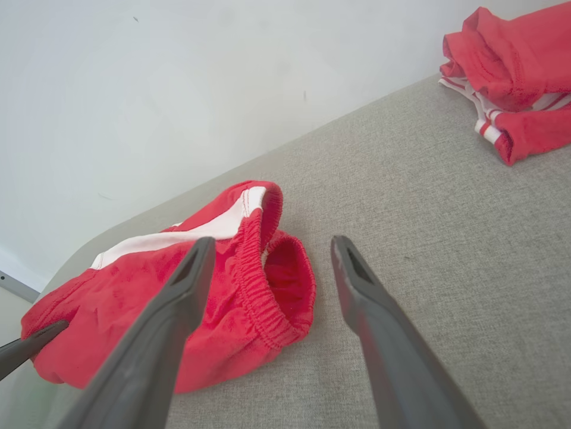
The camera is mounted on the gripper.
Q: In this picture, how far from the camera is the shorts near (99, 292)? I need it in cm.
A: 24.6 cm.
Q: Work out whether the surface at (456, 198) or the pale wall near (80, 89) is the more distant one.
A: The pale wall near (80, 89).
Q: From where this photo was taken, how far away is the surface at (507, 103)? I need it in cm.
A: 17.7 cm.
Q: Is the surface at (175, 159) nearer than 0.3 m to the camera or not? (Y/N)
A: N.
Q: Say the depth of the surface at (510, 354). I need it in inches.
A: 4.7 in.
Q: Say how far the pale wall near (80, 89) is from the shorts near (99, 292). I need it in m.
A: 0.460 m.
